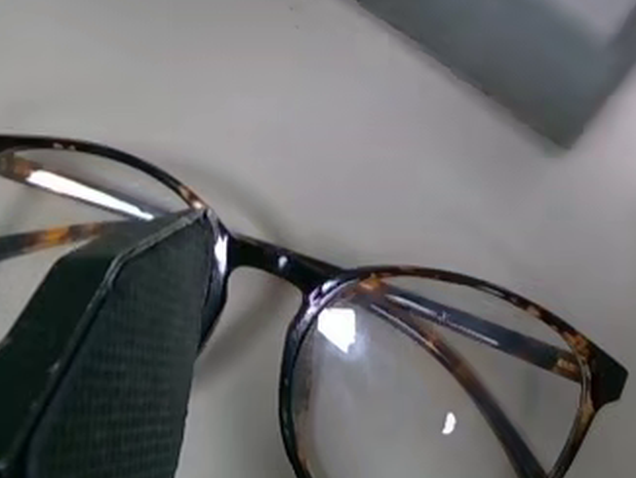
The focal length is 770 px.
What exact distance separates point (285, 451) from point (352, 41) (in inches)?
4.08

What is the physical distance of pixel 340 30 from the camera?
0.195 metres

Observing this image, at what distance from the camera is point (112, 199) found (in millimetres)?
163

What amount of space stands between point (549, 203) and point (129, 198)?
90mm

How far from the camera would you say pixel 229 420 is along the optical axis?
142mm

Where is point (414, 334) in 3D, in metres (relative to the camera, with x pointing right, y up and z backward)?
(0.019, -0.019, -0.152)

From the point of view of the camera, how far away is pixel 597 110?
0.184 meters

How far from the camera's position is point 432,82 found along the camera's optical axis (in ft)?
0.613

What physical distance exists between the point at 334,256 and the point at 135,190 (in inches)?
1.73

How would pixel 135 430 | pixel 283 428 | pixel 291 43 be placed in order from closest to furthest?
pixel 135 430, pixel 283 428, pixel 291 43

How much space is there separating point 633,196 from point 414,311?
0.060m

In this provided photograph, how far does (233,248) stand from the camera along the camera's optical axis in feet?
0.520

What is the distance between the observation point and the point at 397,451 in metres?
0.140

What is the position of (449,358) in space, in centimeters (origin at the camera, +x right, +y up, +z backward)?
(2.6, -2.3, -14.9)

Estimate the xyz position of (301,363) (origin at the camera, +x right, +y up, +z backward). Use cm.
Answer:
(-0.3, -2.3, -14.8)

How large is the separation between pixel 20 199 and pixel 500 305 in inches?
3.92

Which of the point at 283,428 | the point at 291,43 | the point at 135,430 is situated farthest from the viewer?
the point at 291,43

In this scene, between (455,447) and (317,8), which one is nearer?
(455,447)

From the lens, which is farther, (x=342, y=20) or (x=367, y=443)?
(x=342, y=20)

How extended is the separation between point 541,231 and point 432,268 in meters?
0.027

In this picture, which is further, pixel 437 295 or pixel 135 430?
pixel 437 295

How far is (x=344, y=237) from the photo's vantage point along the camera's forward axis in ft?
0.534

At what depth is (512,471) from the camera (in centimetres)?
13.9
